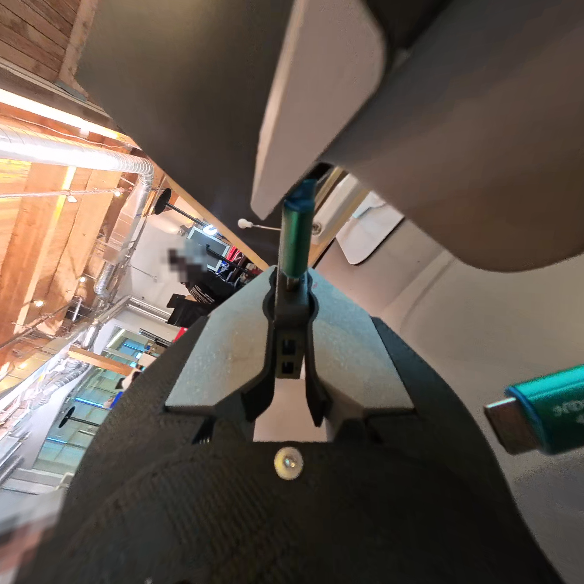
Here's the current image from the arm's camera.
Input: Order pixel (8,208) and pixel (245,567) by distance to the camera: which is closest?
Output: pixel (245,567)
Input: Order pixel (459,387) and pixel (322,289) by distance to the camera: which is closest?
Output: pixel (322,289)
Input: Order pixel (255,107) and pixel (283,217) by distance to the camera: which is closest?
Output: pixel (283,217)
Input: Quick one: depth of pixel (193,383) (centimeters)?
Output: 7.0
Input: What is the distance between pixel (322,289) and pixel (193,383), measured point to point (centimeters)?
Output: 6.5
